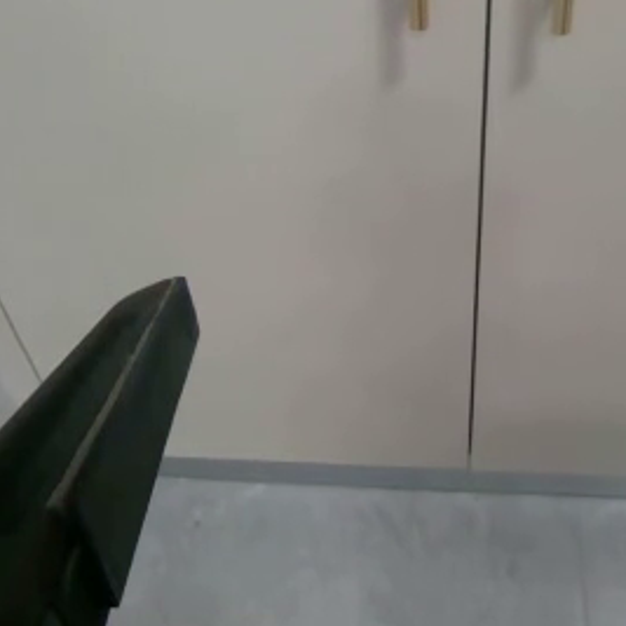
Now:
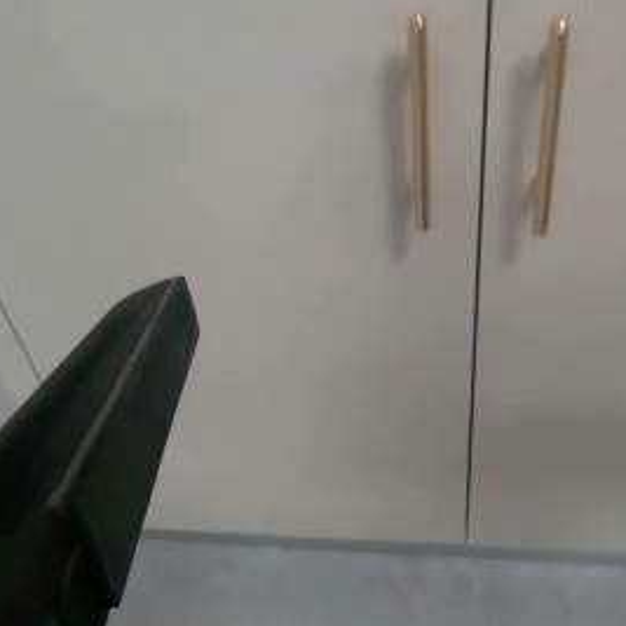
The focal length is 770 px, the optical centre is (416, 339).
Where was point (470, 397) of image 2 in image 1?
[474, 277]
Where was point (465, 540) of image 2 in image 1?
[468, 465]
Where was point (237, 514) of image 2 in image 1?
[212, 434]
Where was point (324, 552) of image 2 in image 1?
[311, 488]
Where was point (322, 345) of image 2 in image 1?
[302, 209]
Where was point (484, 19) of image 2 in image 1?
out of view
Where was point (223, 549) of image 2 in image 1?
[200, 486]
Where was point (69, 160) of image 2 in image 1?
out of view
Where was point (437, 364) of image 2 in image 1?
[436, 233]
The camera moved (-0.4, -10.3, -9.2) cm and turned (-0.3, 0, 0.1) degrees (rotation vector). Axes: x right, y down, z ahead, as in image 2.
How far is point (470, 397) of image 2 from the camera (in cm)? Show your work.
In image 1: (474, 277)
Lens distortion: small
Without the rotation = (474, 277) rotated by (0.3, 0, -0.1) degrees = (474, 273)
Parallax in y = 273 − 397 = -124 px
Pixels from centre = 273 − 339 = -66 px
Depth = (focal length × move down − pixels from centre × move ahead) / parallax = (770 × (-10.3) − (-66) × (-9.2)) / (-124) = (-7931 − 607.2) / (-124) = -8538.2 / (-124) = 68.9 cm
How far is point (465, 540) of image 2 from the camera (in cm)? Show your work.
In image 1: (468, 465)
Lens distortion: small
Without the rotation = (468, 465) rotated by (0.3, 0, -0.1) degrees = (468, 461)
Parallax in y = 461 − 540 = -79 px
Pixels from centre = 461 − 339 = 122 px
Depth = (focal length × move down − pixels from centre × move ahead) / parallax = (770 × (-10.3) − 122 × (-9.2)) / (-79) = (-7931 − (-1122.4)) / (-79) = -6808.6 / (-79) = 86.2 cm
